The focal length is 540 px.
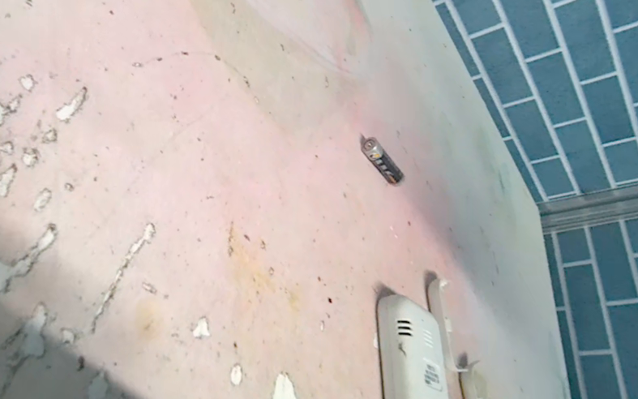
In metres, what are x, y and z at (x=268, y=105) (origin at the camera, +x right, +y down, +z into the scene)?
(-0.026, -0.041, 0.262)

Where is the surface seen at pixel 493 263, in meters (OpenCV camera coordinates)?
(0.155, 0.057, 0.590)

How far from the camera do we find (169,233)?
0.180 meters

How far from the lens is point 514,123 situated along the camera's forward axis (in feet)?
2.730

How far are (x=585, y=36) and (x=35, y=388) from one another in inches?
28.23

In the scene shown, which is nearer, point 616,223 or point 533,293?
point 533,293

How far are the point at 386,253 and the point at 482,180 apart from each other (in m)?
0.310

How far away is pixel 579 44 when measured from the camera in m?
0.720

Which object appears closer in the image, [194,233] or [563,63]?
[194,233]

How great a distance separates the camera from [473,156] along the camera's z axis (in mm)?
629

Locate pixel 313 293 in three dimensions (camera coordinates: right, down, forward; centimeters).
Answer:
(-0.5, 4.1, 26.0)

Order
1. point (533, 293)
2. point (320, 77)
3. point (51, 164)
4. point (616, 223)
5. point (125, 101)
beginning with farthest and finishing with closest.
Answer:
1. point (616, 223)
2. point (533, 293)
3. point (320, 77)
4. point (125, 101)
5. point (51, 164)

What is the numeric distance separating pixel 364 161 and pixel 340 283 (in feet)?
0.299

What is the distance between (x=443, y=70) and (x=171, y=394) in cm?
49.9

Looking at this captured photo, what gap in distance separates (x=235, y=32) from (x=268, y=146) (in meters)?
0.052

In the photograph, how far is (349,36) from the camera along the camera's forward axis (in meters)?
0.383

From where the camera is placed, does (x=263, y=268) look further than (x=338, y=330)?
No

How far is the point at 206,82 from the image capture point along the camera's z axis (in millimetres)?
219

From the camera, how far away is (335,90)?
337 millimetres

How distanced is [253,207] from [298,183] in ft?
0.149

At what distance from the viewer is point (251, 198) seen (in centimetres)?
23.1

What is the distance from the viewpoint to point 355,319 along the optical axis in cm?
29.2

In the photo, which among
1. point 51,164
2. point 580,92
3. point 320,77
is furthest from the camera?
point 580,92
